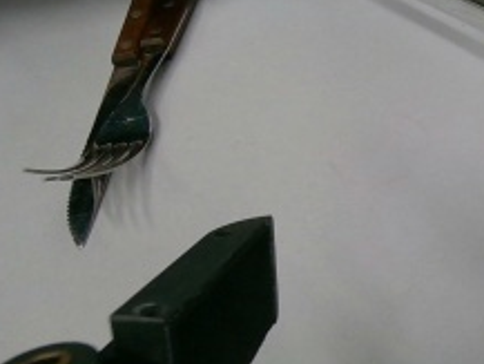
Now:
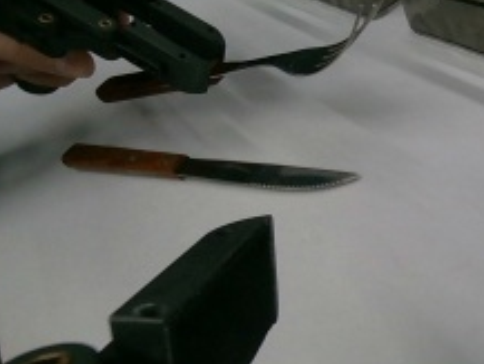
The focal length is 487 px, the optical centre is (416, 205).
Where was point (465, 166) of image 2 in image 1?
[417, 91]
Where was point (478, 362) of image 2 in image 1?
[413, 267]
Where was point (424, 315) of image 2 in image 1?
[363, 223]
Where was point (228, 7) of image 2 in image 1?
out of view
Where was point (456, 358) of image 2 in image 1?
[391, 262]
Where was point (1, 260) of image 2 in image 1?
out of view
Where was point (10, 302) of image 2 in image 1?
out of view
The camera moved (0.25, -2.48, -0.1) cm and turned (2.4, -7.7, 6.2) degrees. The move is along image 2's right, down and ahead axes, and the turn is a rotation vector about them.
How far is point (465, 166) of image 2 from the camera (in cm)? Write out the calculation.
In image 1: (417, 91)
Lens distortion: small
Without the rotation = (417, 91) rotated by (-2.4, 7.7, -6.2) degrees = (471, 109)
Shift in y = 109 - 166 = -57 px
Pixels from centre = 109 - 205 = -96 px
Depth = (focal length * move down - pixels from centre * move ahead) / shift = (487 * (-2.48) - (-96) * (-0.1)) / (-57) = (-1207.76 - 9.6) / (-57) = -1217.36 / (-57) = 21.4 cm
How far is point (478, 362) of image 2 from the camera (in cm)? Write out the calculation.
In image 1: (413, 267)
Lens distortion: small
Without the rotation = (413, 267) rotated by (-2.4, 7.7, -6.2) degrees = (487, 285)
Shift in y = 285 - 362 = -77 px
Pixels from centre = 285 - 205 = 80 px
Depth = (focal length * move down - pixels from centre * move ahead) / shift = (487 * (-2.48) - 80 * (-0.1)) / (-77) = (-1207.76 - (-8)) / (-77) = -1199.76 / (-77) = 15.6 cm
